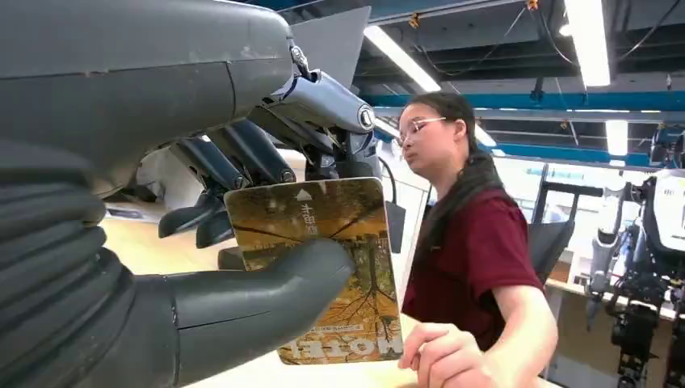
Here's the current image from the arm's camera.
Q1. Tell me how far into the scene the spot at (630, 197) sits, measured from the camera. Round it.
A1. 67 inches

